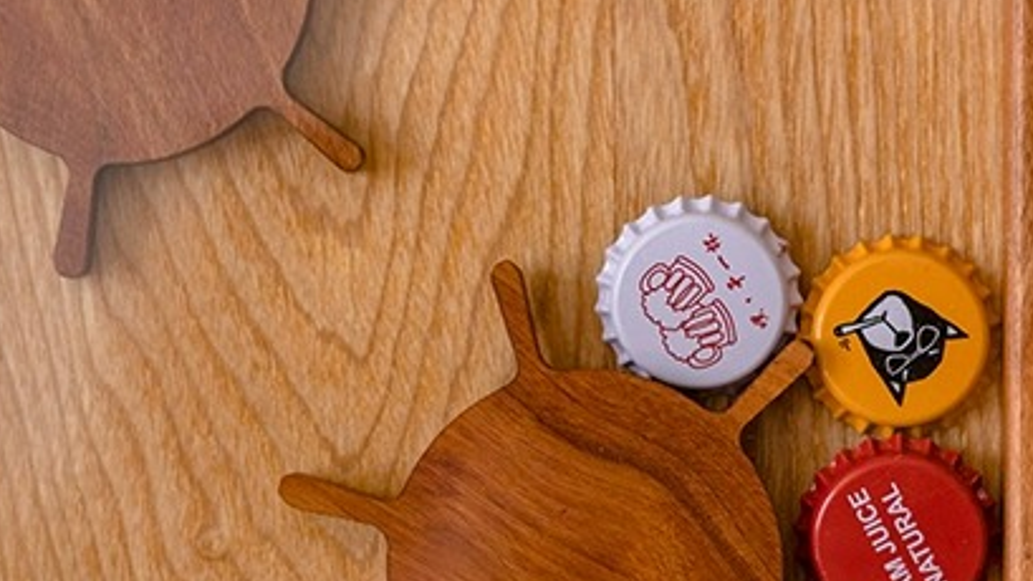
Input: Can you estimate how far the wooden turtle-shaped piece seen at 584,569 is from the orange bottle cap seen at 897,332? Tell me briefly.
Output: Looks like 6 centimeters.
Input: What is the depth value of the red bottle cap seen at 897,531? Answer in a sentence.
Output: It's roughly 39 centimeters from the lens.
Input: How far off is the red bottle cap seen at 897,531 from the white bottle cap seen at 695,291? Answer in a sentence.
Output: It comes to 5 centimeters.
Input: is the white bottle cap seen at 695,291 thinner than 6 centimeters across
True or false?
Output: true
